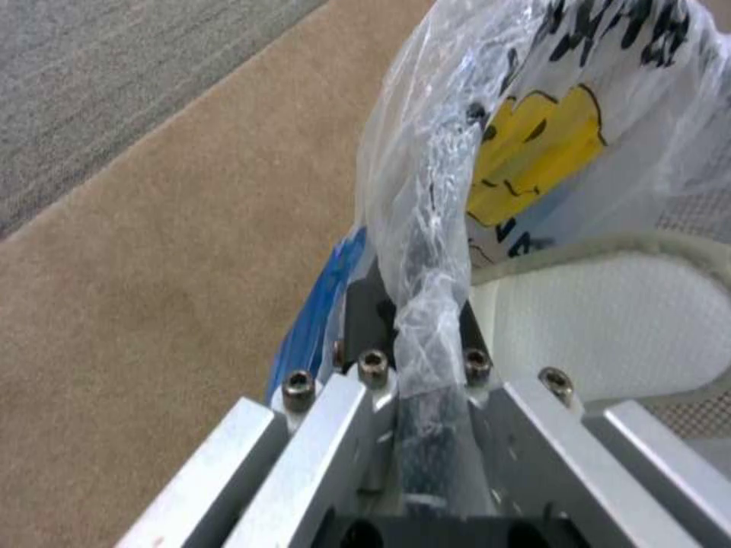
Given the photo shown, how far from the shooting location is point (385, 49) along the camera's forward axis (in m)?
0.761

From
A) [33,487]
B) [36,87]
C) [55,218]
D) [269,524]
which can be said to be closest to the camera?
[269,524]

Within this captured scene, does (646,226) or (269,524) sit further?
(646,226)

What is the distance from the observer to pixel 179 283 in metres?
0.451

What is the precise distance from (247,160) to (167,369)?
254 millimetres

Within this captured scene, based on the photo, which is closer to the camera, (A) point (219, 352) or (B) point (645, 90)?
(B) point (645, 90)

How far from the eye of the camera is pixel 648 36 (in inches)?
5.23

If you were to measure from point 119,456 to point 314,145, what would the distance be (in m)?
0.413

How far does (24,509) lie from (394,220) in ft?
1.386

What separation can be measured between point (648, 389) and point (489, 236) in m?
0.096

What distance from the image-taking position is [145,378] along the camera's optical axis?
1.319 ft

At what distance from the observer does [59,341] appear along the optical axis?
15.23 inches

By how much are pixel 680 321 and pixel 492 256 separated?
90 mm

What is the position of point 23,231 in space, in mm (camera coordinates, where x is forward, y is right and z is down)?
(413, -391, -38)

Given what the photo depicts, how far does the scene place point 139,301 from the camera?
42.9 centimetres

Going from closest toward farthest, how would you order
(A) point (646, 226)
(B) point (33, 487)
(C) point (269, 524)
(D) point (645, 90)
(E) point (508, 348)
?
(C) point (269, 524) < (D) point (645, 90) < (A) point (646, 226) < (E) point (508, 348) < (B) point (33, 487)

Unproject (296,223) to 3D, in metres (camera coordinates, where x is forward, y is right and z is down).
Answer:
(0.540, -0.103, -0.058)

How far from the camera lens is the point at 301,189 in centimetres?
56.5

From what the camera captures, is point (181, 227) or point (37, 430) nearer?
point (37, 430)

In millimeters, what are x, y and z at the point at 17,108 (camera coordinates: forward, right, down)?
(465, -447, -161)

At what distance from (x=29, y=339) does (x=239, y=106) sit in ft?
1.167

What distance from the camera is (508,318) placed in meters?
0.212

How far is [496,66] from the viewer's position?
0.112 meters
